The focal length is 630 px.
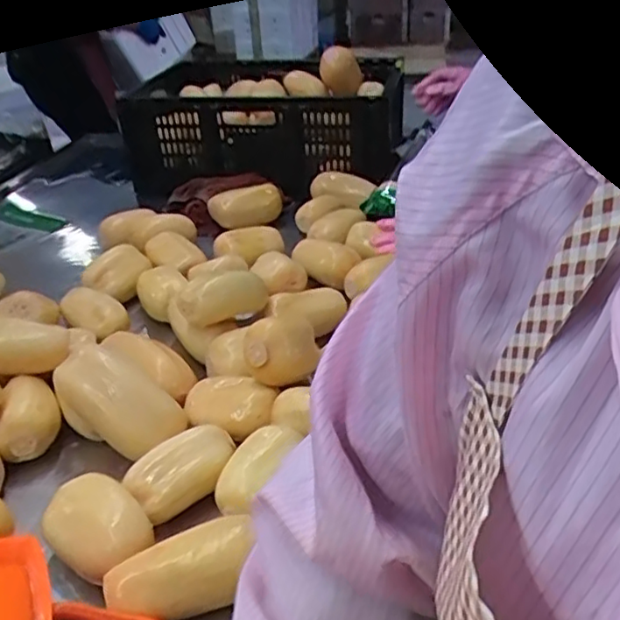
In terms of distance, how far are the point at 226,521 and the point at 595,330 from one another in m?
0.474

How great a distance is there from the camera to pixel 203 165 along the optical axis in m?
1.319

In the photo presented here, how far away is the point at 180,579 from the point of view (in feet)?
1.814

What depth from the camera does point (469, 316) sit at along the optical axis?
10.36 inches

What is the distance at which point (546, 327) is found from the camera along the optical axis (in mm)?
223

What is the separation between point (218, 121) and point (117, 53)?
112.7 cm

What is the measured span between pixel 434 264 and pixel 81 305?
724 mm

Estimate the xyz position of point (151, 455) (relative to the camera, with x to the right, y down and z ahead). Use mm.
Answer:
(-168, 155, 670)

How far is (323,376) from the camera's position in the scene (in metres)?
0.383

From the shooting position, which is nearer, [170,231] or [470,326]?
[470,326]

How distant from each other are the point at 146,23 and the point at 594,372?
2278 millimetres

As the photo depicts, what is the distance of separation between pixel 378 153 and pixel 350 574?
101.9 centimetres

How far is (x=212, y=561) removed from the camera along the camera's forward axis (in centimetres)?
56.7

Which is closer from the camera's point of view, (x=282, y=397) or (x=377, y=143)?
(x=282, y=397)

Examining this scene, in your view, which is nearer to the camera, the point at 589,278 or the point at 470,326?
the point at 589,278

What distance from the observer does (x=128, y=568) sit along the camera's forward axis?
558mm

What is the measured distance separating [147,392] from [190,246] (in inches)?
14.88

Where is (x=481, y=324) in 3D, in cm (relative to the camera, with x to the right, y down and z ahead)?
(7.1, 0.6, 26.2)

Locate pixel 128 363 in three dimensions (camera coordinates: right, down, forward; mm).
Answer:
(-218, 65, 759)

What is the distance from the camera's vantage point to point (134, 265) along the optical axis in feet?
3.326

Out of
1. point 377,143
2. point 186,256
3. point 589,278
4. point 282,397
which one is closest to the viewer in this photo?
point 589,278

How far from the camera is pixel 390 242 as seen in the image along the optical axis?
1.021m

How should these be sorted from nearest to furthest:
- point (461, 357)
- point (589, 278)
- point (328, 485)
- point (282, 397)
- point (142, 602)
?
point (589, 278), point (461, 357), point (328, 485), point (142, 602), point (282, 397)
